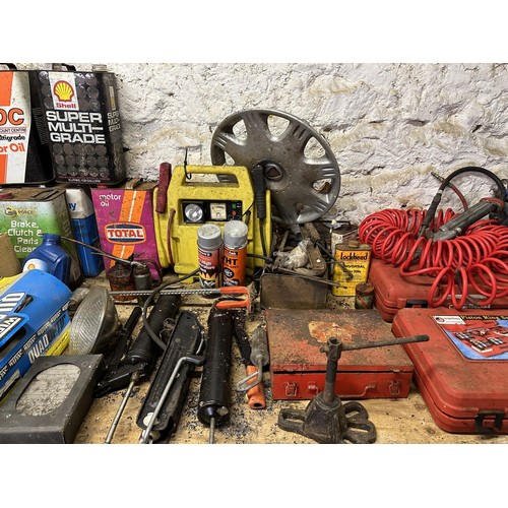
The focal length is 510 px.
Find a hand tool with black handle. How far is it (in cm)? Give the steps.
Pixel: (141, 355)
Edge pixels: (105, 442), (171, 295)
Apparent span = √((171 - 105)² + (442 - 295)²) = 161 px
Physical span ≈ 31.3 cm
Depth = focal length · physical span / apparent span = 510 · 31.3 / 161 = 99.1 cm
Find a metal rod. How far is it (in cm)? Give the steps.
Pixel: (167, 292)
Edge pixels: (109, 293), (221, 292)
Apparent span = √((221 - 109)² + (293 - 292)²) = 112 px
Physical span ≈ 25.4 cm
Depth = focal length · physical span / apparent span = 510 · 25.4 / 112 = 115.7 cm
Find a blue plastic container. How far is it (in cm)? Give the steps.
Pixel: (50, 258)
Edge pixels: (37, 247), (69, 274)
Apparent span = √((69 - 37)² + (274 - 247)²) = 42 px
Physical span ≈ 9.6 cm
Depth = focal length · physical span / apparent span = 510 · 9.6 / 42 = 116.6 cm
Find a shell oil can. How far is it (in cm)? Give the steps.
Pixel: (81, 124)
Edge pixels: (64, 65), (99, 184)
Apparent span = √((99 - 64)² + (184 - 65)²) = 124 px
Physical span ≈ 28.9 cm
Depth = focal length · physical span / apparent span = 510 · 28.9 / 124 = 118.9 cm
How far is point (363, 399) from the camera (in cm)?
95.9
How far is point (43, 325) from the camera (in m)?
0.99
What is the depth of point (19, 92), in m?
1.18
